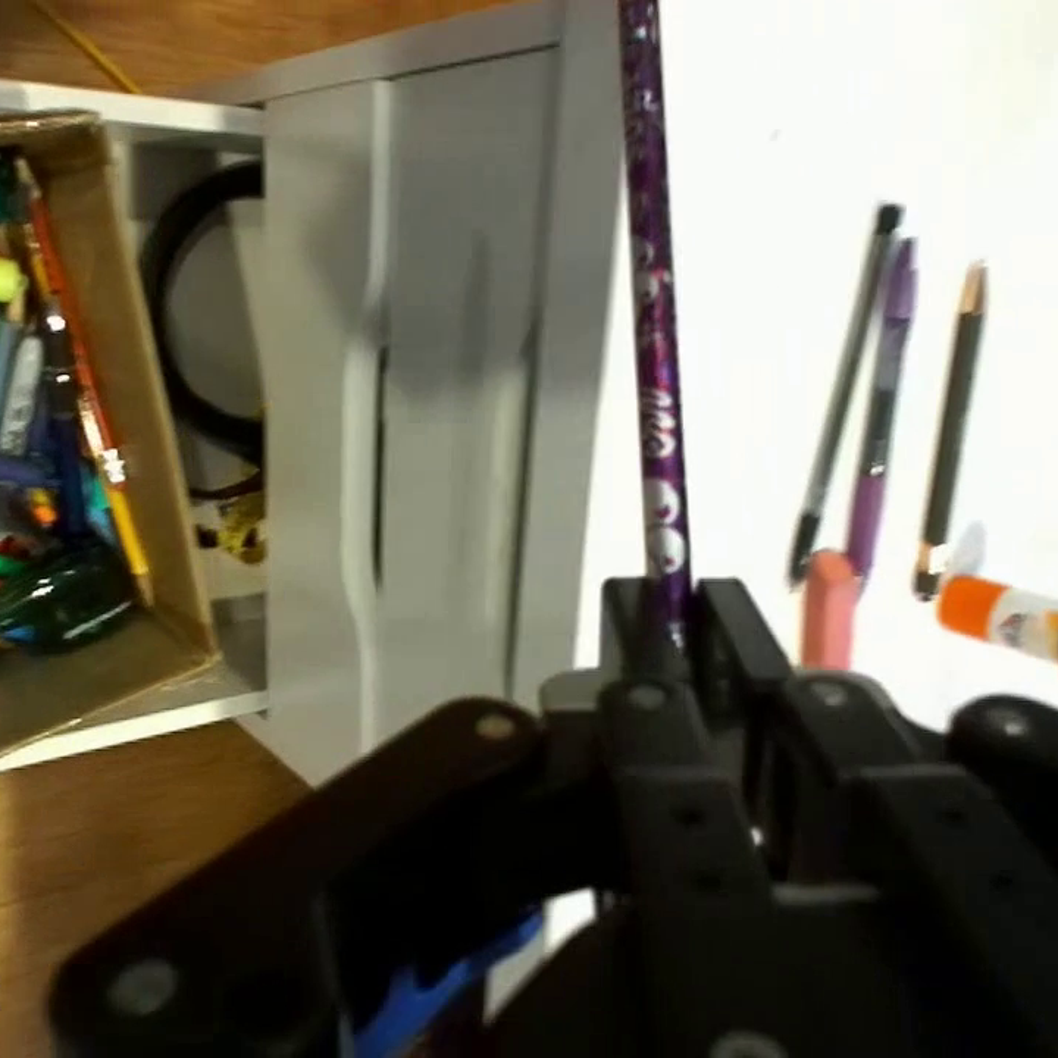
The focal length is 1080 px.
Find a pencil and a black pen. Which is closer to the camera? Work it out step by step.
Pencil: pixel (972, 310), depth ≈ 43.8 cm
Black pen: pixel (886, 210), depth ≈ 39.2 cm
Compare the depths: 39.2 < 43.8
Closer: black pen
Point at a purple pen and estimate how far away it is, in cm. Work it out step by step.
Position in the image: (900, 284)
Endpoints: (857, 574), (908, 239)
Size in the image = √((908 − 857)² + (574 − 239)²) = 339 px
Actual size ≈ 13.0 cm
Distance from the camera = focal length × actual size / size in the image = 1080 × 13.0 / 339 = 41.4 cm
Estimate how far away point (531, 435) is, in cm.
38.2
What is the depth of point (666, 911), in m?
0.085
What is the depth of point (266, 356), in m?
0.545
